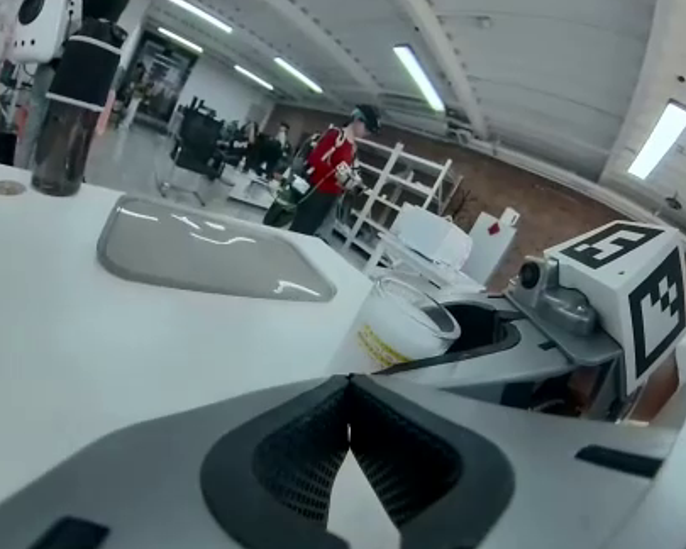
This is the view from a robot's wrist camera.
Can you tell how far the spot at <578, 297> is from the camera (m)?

0.118 meters

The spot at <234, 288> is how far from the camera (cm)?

32.7 centimeters

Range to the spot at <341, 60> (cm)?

331.4 centimeters

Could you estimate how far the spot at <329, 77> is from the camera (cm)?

423.6 centimeters

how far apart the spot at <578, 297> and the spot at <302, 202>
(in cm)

188.6 centimeters

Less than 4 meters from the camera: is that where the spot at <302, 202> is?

yes

